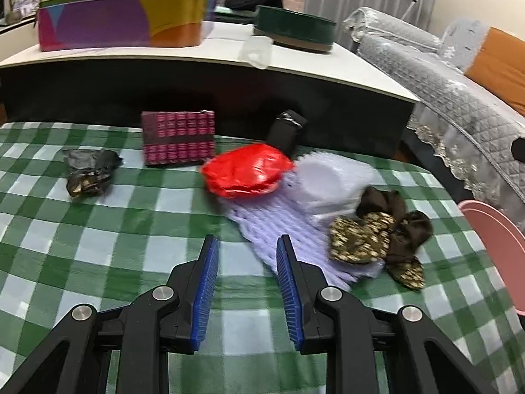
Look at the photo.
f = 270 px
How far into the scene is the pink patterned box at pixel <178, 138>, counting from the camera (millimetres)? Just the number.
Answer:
271
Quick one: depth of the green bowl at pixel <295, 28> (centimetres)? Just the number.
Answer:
36.9
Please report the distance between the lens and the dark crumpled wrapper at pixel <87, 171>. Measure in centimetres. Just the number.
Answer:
22.1
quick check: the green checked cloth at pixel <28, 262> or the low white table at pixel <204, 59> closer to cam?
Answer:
green checked cloth
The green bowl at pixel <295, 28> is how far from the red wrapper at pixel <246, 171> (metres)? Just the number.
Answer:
0.272
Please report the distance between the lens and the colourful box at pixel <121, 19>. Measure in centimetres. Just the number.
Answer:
25.9
